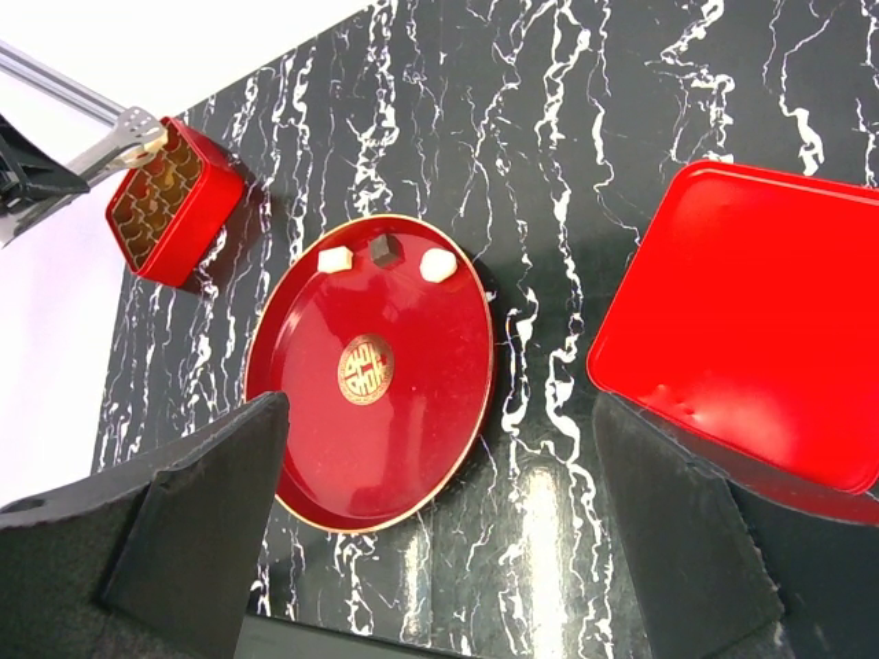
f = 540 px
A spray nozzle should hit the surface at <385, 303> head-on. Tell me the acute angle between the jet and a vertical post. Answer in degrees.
1
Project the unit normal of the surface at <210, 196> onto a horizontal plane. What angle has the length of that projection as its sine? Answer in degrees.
90
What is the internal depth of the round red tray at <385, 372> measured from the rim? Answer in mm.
20
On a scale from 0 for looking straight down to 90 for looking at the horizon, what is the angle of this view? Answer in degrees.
36
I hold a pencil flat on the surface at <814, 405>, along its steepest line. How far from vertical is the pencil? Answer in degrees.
90
